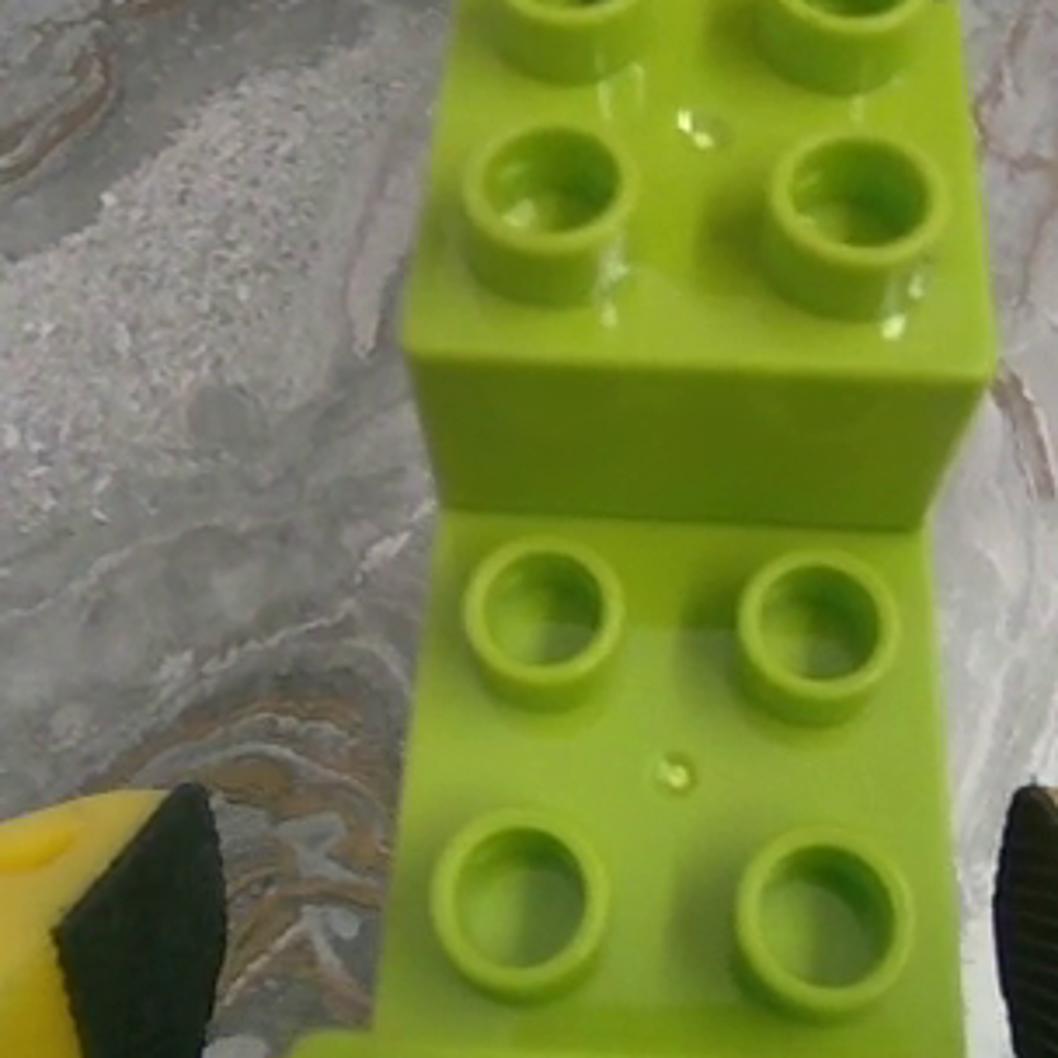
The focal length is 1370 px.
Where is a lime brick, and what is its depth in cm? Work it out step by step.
Position in the image: (676, 847)
Edge pixels: (405, 777), (944, 804)
Size in pixels = sqrt((944 - 405)^2 + (804 - 777)^2) = 540 px
Real size: about 3.0 cm
Depth = focal length * real size / size in pixels = 1370 * 3.0 / 540 = 7.6 cm
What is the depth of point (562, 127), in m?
0.076
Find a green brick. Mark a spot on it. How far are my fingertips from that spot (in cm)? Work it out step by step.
Where the fingertips would meet: pixel (607, 867), depth: about 9.3 cm
Green brick: pixel (697, 273), depth: about 7.5 cm
Forward = object depth - fingertip depth = 7.5 - 9.3 = -1.8 cm
Right of the fingertips: about 0.5 cm
Down from the fingertips: about -3.9 cm
Total distance = sqrt(forward^2 + right^2 + down^2) = sqrt((-1.8)^2 + 0.5^2 + (-3.9)^2) = 4.3 cm
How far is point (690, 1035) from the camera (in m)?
0.070
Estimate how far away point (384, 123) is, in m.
0.244
